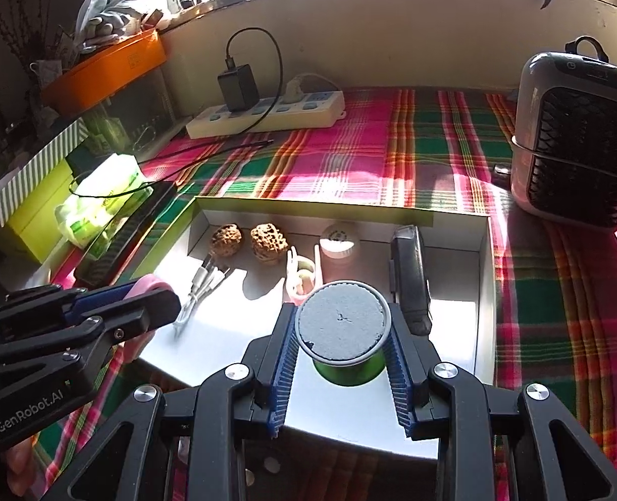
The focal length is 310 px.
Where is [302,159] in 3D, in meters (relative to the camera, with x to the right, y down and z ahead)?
(-0.008, -0.099, 0.330)

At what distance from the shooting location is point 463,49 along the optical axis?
35.1cm

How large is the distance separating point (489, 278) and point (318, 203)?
12.5 cm

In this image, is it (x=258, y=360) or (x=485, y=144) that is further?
(x=485, y=144)

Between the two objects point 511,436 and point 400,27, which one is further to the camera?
point 400,27

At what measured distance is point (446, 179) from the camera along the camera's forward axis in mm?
257

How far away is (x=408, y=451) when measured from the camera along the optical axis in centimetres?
12.7

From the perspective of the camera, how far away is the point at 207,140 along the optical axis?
1.475ft

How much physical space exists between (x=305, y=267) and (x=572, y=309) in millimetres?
186

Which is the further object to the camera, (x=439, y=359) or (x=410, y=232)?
(x=410, y=232)

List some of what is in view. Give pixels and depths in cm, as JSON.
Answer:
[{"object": "small heater", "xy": [587, 142], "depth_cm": 13.2}]

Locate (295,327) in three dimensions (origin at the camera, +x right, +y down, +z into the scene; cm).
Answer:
(-0.5, 2.7, 10.7)

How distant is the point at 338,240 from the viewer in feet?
0.69

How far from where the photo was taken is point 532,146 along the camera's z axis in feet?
0.53

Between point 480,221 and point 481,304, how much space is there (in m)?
0.05

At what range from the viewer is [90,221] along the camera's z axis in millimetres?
320

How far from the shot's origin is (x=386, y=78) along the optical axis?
432 mm

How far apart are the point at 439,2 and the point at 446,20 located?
3.1cm
